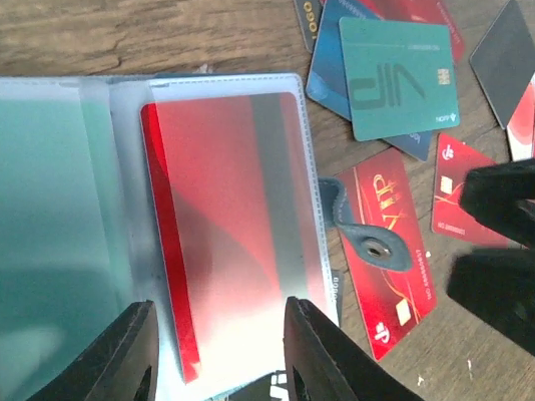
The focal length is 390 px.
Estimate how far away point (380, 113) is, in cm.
17.9
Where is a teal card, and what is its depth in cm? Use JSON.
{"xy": [399, 64], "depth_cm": 18.7}
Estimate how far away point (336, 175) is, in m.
0.164
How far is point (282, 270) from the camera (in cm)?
13.0
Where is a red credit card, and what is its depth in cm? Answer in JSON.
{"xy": [394, 300], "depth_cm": 18.3}
